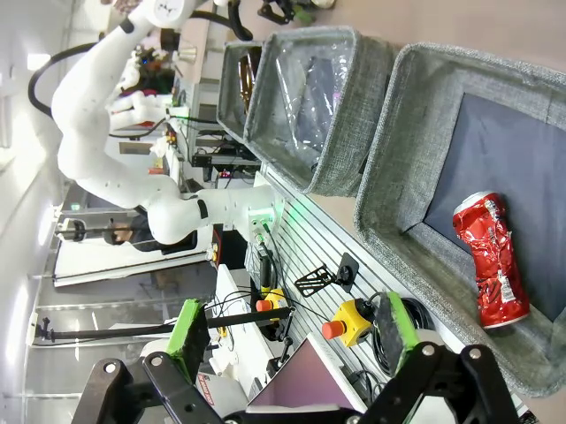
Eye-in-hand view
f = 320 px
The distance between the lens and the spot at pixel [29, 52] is 259 cm.
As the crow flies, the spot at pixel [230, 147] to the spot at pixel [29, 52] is 295 cm.
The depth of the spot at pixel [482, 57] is 20 cm.
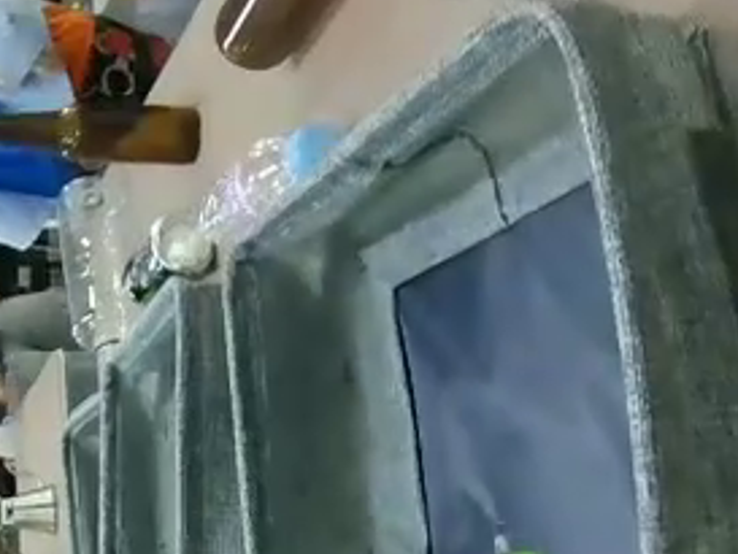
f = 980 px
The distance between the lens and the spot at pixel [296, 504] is 49 cm.
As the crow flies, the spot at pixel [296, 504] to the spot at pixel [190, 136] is 45 cm.
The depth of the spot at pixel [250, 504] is 48 cm.
